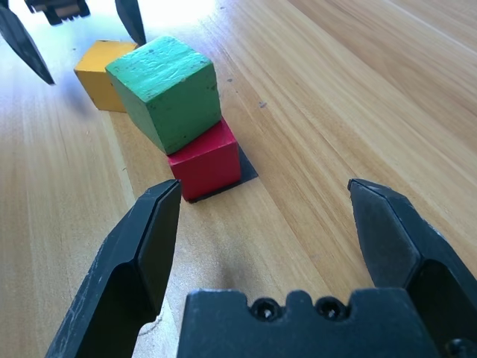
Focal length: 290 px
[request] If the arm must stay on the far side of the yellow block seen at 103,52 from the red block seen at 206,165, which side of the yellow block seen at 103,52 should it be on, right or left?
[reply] left
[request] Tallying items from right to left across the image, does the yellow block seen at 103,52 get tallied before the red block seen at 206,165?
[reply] no
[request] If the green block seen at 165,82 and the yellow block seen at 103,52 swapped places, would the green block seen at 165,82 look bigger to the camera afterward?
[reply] no
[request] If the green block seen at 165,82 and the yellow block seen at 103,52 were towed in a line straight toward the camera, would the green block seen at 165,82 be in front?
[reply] yes
